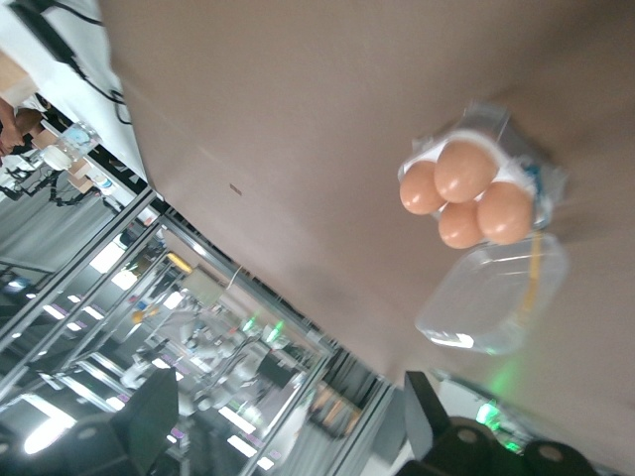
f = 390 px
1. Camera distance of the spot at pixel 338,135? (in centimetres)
Approx. 41 centimetres.
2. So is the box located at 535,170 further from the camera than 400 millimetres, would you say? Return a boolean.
False
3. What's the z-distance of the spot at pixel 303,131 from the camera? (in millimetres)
Approx. 447 millimetres.
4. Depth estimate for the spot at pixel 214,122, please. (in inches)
Approx. 23 inches.
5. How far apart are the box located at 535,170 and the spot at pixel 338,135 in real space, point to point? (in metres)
Approx. 0.21 metres.
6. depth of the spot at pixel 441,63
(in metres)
Approx. 0.27 metres.
